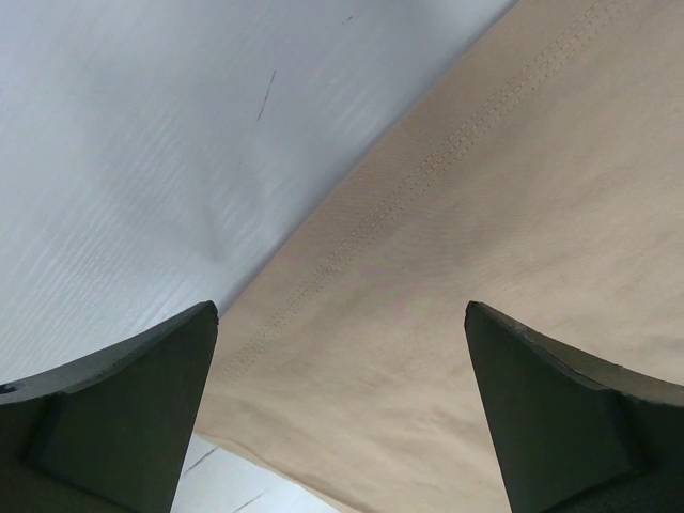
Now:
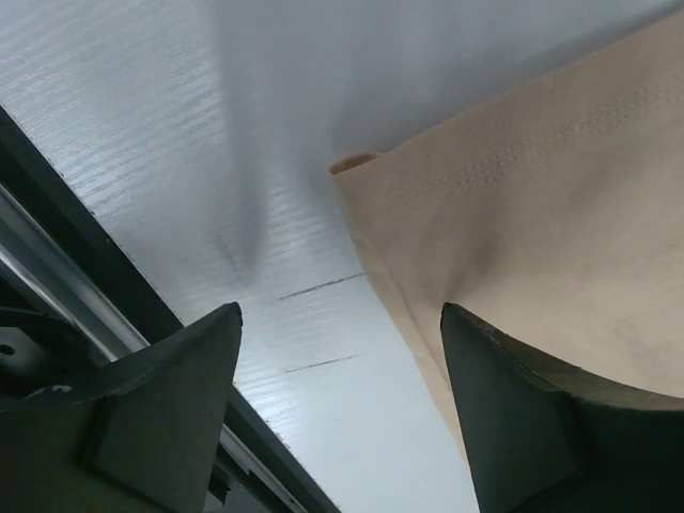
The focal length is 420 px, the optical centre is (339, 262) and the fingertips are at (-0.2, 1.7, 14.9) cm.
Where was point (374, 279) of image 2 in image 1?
[226, 447]
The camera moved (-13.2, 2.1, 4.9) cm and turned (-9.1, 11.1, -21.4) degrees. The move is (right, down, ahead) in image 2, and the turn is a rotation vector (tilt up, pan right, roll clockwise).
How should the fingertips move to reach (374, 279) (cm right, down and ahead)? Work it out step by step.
Match in image 1: (226, 447)
Lens distortion: small
Corrected for the turn = (226, 447) rotated by (9.1, -11.1, 21.4) degrees = (91, 315)
Parallax in x = 91 − 374 = -283 px
Pixels from centre = 91 − 339 = -248 px
Depth = (focal length × move right − pixels from centre × move ahead) / parallax = (420 × (-13.2) − (-248) × 4.9) / (-283) = (-5544 − (-1215.2)) / (-283) = -4328.8 / (-283) = 15.3 cm
Right of the camera = (x − centre x) × depth / focal length = (374 − 339) × 15.3 / 420 = 1.3 cm
Down from the camera = (y − centre y) × depth / focal length = (279 − 262) × 15.3 / 420 = 0.6 cm
From the fingertips = (right, down, depth) − fingertips = (1.3, 0.6, 15.3) − (-0.2, 1.7, 14.9) = (1.5, -1.1, 0.4) cm
Between the fingers? maybe
